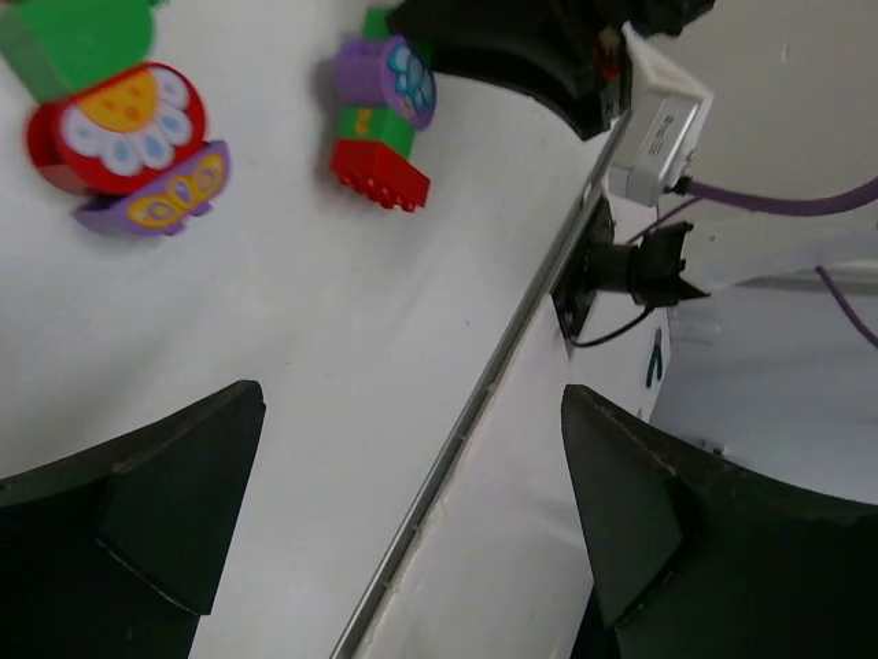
is the red lego brick near (371, 168) sitting to the right of the fingers? True or false?
=> false
How must the red lego brick near (371, 168) translate in the camera frame (left/right, up/down, forward/back) to arrive where the green brick near (379, 124) is?
=> right by 5 mm / up by 24 mm / back by 0 mm
